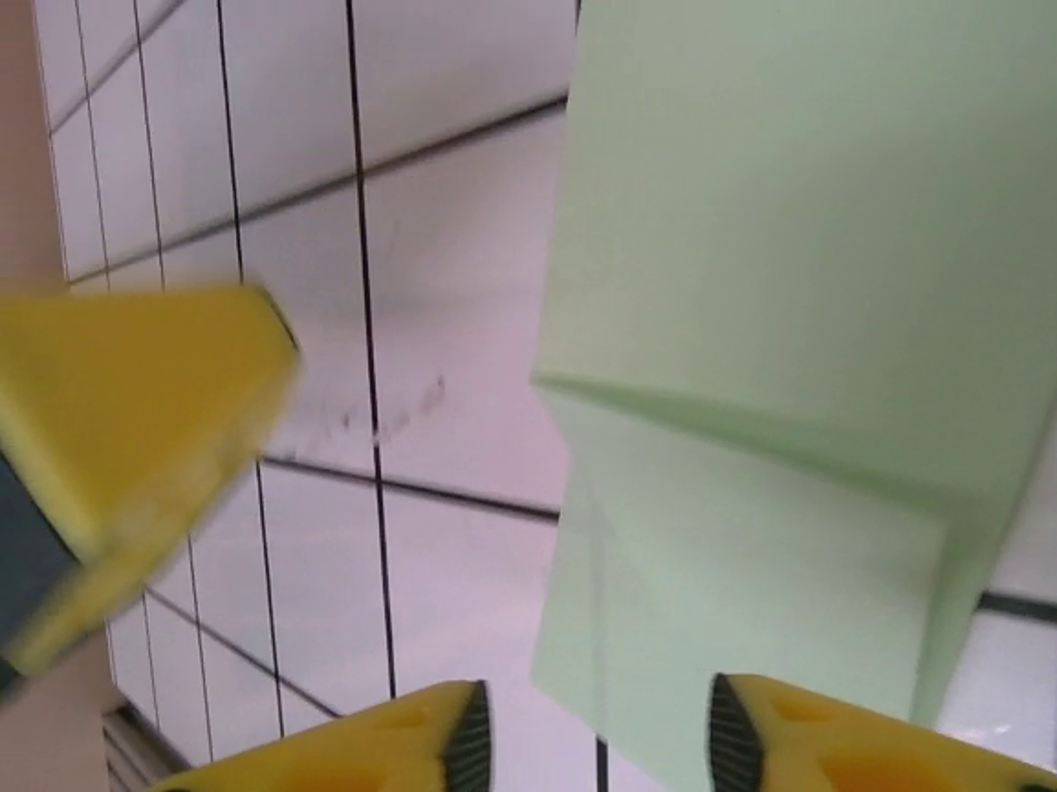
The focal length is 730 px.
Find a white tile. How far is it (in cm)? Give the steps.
Position in the image: (462, 219)
Opposite edges: (464, 148), (468, 491)
Span in pixels = √((468 − 464)² + (491 − 148)²) = 343 px
True span ≈ 9.5 cm
Depth = focal length × true span / span in pixels = 730 × 9.5 / 343 = 20.2 cm
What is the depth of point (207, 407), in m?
0.099
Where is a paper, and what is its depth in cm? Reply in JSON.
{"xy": [839, 220], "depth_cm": 12.7}
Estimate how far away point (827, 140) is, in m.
0.127
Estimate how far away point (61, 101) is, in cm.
46.5
